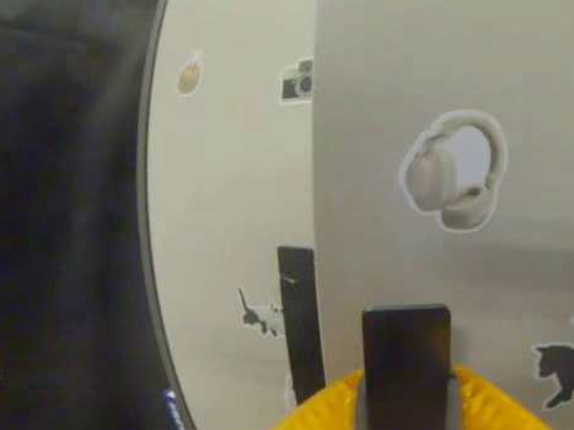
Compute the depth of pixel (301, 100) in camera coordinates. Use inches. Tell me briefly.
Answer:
Along the camera's viewing axis, pixel (301, 100) is 9.6 in out.
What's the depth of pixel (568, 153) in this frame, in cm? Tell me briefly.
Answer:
Pixel (568, 153) is at a depth of 11.7 cm.
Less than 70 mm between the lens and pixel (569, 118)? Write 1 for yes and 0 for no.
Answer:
0
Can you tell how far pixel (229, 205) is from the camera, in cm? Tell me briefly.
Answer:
The depth of pixel (229, 205) is 28.8 cm.
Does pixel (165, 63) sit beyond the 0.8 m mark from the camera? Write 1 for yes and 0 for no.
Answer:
0
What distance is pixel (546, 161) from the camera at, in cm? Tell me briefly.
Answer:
The range from the camera to pixel (546, 161) is 12.1 cm.
